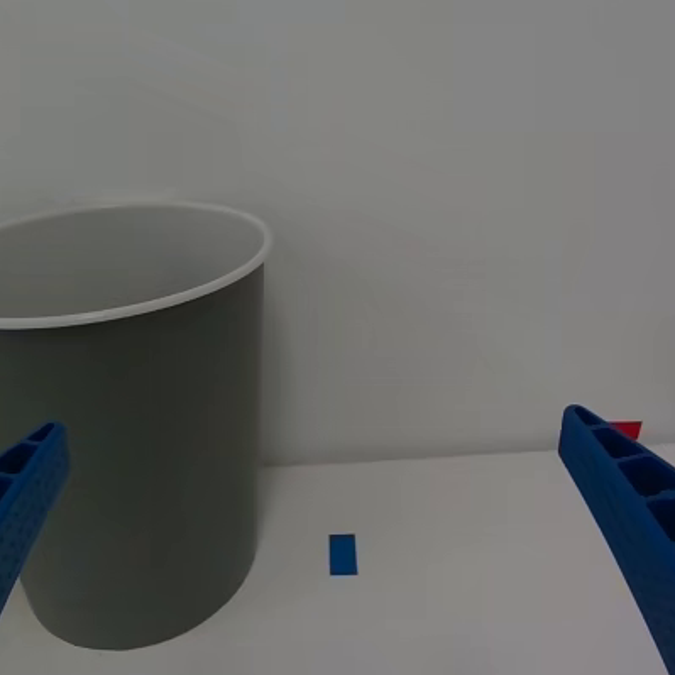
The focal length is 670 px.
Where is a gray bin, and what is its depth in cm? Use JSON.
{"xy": [117, 427], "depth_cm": 33.0}
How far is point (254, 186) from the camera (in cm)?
48.3
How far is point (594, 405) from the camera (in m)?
0.549
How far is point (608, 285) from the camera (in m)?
0.512
